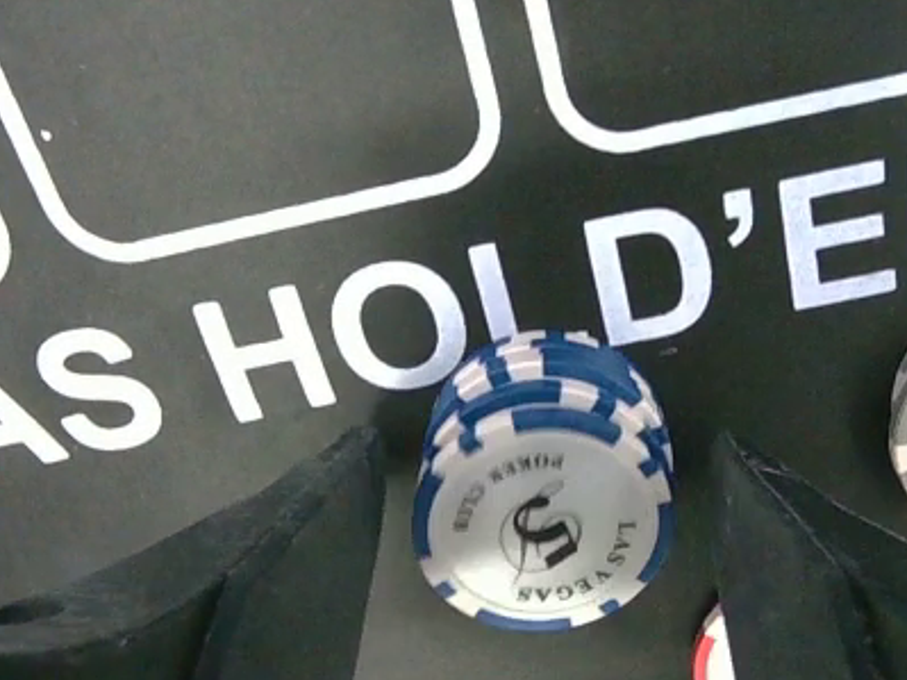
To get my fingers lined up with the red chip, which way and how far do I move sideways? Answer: Right 0.031 m.
